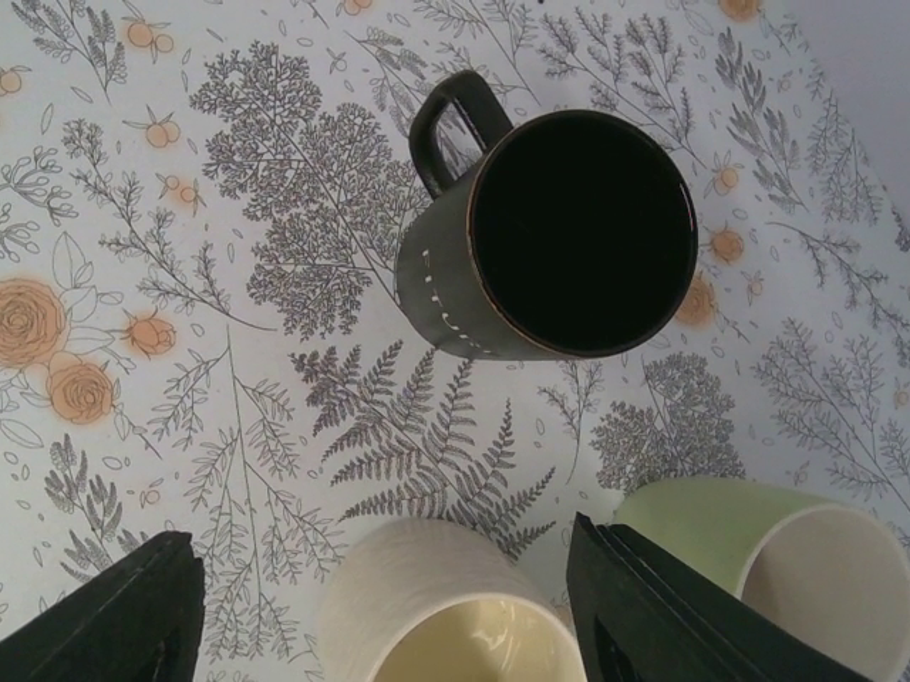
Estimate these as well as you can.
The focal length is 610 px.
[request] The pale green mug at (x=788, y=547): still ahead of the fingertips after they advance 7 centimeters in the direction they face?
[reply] yes
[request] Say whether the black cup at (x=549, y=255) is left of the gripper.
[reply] no
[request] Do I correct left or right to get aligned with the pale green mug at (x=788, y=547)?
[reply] right
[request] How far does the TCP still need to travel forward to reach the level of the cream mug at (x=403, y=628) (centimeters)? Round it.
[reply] 8 centimeters
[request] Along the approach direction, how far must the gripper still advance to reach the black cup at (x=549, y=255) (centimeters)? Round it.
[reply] 20 centimeters
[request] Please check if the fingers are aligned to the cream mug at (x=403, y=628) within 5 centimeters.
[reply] no
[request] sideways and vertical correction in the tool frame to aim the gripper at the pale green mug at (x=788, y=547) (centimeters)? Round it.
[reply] right by 18 centimeters / down by 13 centimeters
